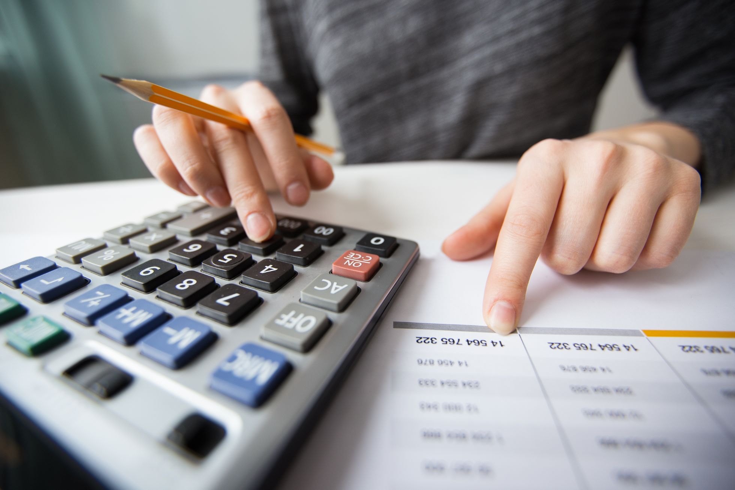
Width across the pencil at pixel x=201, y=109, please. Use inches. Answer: 0.3 inches wide.
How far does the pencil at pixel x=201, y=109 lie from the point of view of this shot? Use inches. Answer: Around 8.9 inches.
